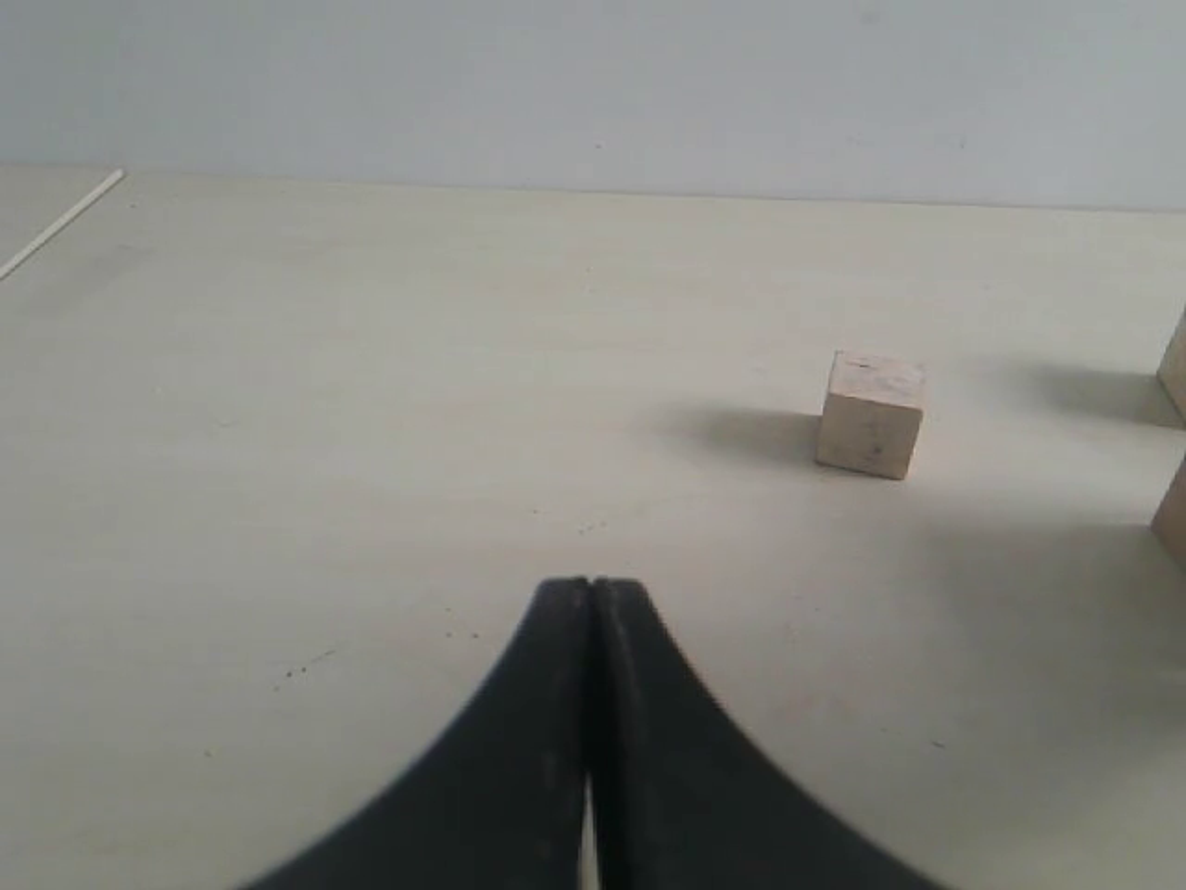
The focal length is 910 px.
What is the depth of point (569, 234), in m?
0.609
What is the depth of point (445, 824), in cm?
6.5
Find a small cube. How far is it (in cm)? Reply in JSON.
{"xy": [873, 414], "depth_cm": 39.5}
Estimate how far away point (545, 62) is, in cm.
61.9
